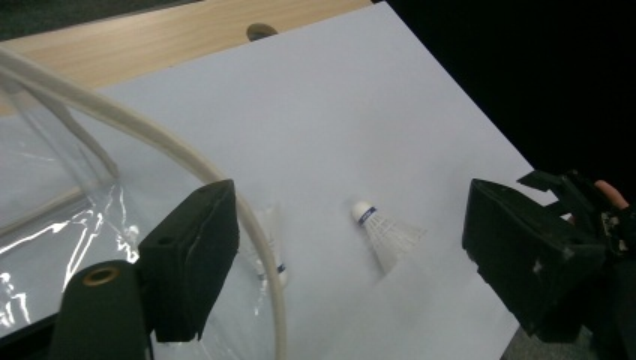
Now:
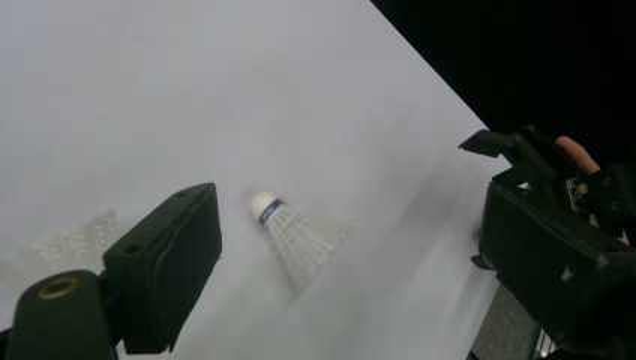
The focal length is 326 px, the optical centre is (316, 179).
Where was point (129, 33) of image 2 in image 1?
[272, 85]
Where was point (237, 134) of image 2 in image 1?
[341, 159]
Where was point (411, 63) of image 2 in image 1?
[469, 110]
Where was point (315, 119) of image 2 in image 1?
[394, 151]
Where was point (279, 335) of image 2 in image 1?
[369, 304]
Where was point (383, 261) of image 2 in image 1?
[443, 263]
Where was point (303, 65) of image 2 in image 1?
[386, 109]
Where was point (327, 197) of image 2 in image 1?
[403, 210]
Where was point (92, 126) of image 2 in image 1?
[252, 148]
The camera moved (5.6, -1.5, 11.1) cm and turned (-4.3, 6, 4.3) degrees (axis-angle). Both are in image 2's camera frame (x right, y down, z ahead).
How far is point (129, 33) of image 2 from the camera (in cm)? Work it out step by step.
Match in image 1: (272, 85)
Lens distortion: small
With the camera's turn undone = (272, 85) rotated by (4.3, -6, -4.3) degrees = (227, 61)
Parallax in x = 227 - 129 = 98 px
Pixels from centre = 227 - 316 = -89 px
Depth = (focal length * move right - pixels from centre * move ahead) / parallax = (326 * 5.6 - (-89) * 11.1) / 98 = (1825.6 - (-987.9)) / 98 = 2813.5 / 98 = 28.7 cm
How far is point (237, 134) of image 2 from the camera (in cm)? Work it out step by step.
Match in image 1: (341, 159)
Lens distortion: small
With the camera's turn undone = (341, 159) rotated by (4.3, -6, -4.3) degrees = (304, 134)
Parallax in x = 304 - 237 = 67 px
Pixels from centre = 304 - 316 = -12 px
Depth = (focal length * move right - pixels from centre * move ahead) / parallax = (326 * 5.6 - (-12) * 11.1) / 67 = (1825.6 - (-133.2)) / 67 = 1958.8 / 67 = 29.2 cm
